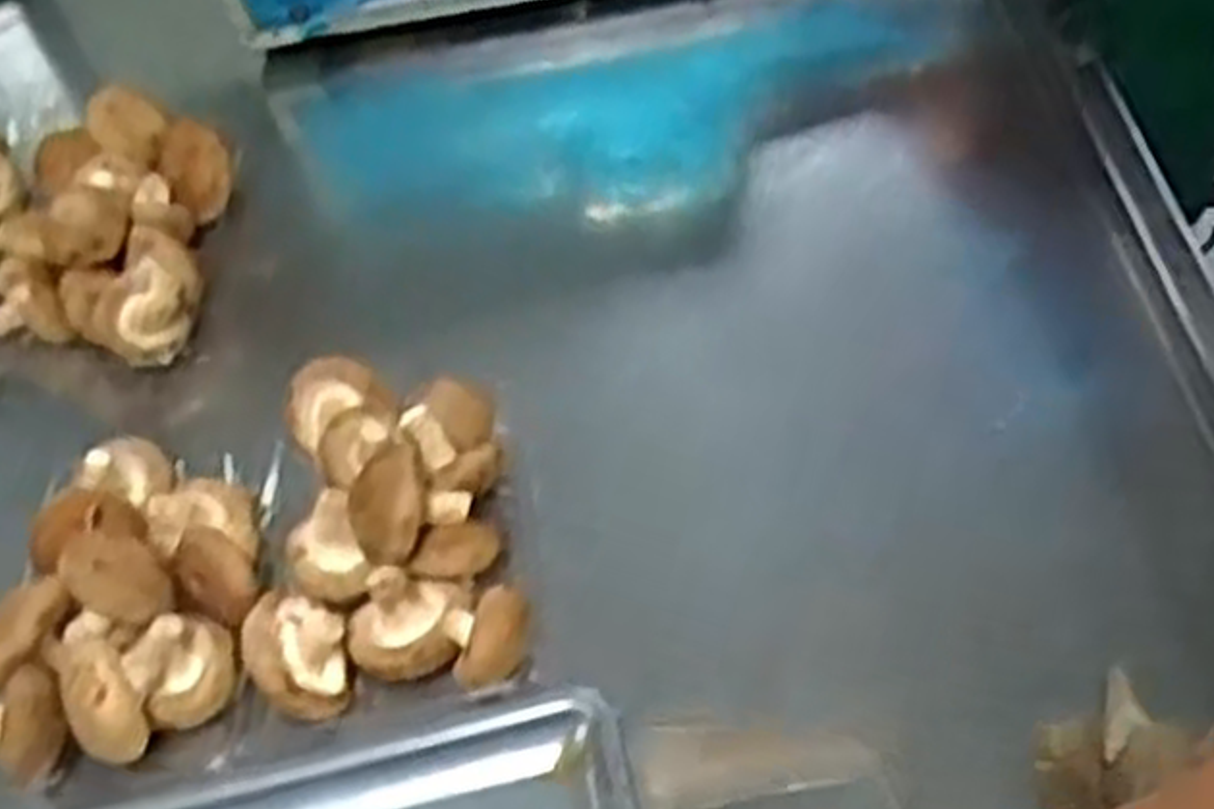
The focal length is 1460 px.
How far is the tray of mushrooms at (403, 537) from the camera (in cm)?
66.3
